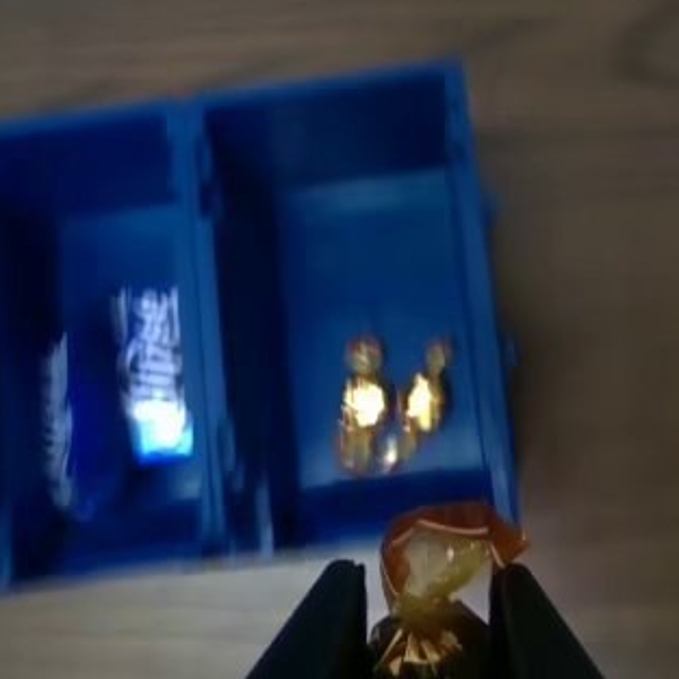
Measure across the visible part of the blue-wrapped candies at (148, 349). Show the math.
Physical size ≈ 7.2 cm
Edge pixels: (142, 289), (161, 455)
Size in the image = √((161 - 142)² + (455 - 289)²) = 167 px
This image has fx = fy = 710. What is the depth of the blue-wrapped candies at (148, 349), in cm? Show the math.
Distance = focal length × physical size / size in the image = 710 × 7.2 / 167 = 30.6 cm
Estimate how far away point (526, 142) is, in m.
0.325
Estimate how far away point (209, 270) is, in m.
0.232
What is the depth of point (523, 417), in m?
0.305
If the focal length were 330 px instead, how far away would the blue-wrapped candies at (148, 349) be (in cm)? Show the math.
Distance = focal length × physical size / size in the image = 330 × 7.2 / 167 = 14.2 cm
